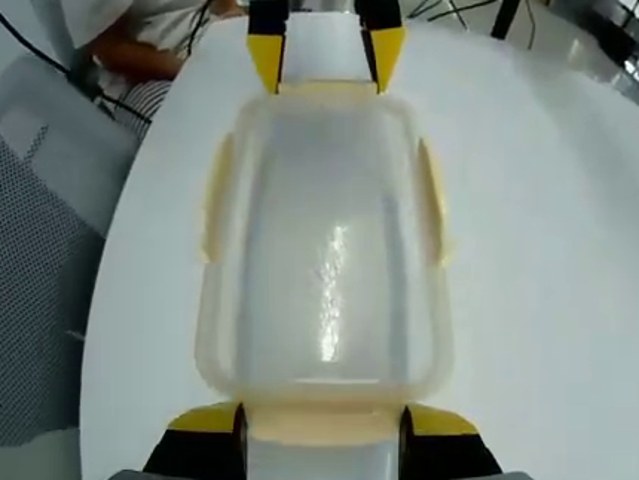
Please identify which of the point at (134, 305) and the point at (186, 14) is nearest the camera. the point at (134, 305)
what is distance of the point at (361, 455) to the camera 16.2 centimeters
Please tell me the depth of the white table @ (572, 308) as seen from the camera. 19.9 centimeters
How much distance separates the camera from the point at (540, 190)? 24.8 centimeters
What's the camera's distance to the point at (219, 28)? 38.3 centimeters
The point at (443, 54) — depth? 34.4 centimeters
